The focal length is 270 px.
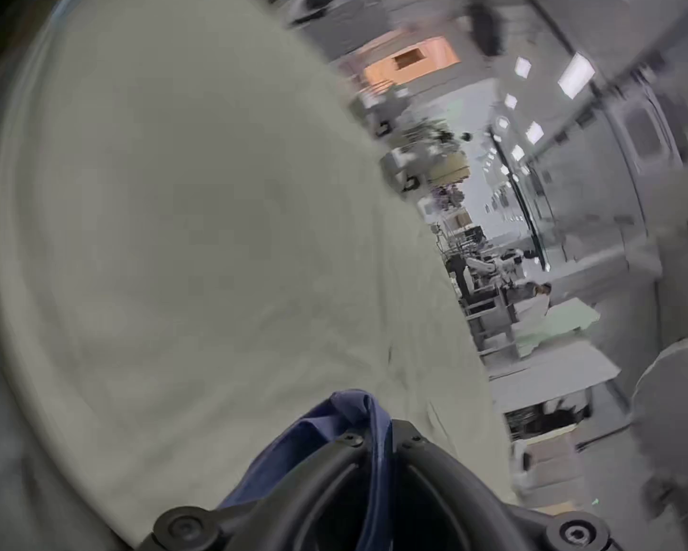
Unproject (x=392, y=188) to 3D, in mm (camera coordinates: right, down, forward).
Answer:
(140, -265, 785)

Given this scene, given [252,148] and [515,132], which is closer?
[252,148]

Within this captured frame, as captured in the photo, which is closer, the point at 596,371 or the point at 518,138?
the point at 596,371

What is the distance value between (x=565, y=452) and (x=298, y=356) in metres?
1.536

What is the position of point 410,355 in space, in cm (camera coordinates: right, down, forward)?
(11.3, 13.7, 43.8)

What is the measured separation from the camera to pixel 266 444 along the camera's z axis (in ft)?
0.525

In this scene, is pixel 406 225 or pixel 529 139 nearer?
pixel 406 225

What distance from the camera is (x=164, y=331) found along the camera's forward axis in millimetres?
138

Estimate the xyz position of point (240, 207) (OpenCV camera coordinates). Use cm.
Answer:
(-9.2, -6.1, 22.9)

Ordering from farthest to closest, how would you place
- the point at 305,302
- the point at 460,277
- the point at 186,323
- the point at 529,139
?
1. the point at 529,139
2. the point at 460,277
3. the point at 305,302
4. the point at 186,323

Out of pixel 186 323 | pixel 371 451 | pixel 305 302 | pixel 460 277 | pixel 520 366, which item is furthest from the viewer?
pixel 460 277

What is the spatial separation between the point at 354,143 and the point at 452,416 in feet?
2.210

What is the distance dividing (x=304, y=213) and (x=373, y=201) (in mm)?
287

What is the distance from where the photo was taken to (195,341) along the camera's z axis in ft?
0.503

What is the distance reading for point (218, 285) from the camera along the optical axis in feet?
0.604

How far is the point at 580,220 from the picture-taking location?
562.7 centimetres

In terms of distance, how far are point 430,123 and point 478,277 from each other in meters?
4.339

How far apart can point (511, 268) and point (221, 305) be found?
452.4 cm

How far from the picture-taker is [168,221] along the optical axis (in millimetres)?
162

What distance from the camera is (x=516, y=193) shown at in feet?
20.298

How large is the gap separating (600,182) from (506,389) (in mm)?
6683

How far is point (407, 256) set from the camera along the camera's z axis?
0.649m

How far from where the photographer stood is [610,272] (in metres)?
4.193
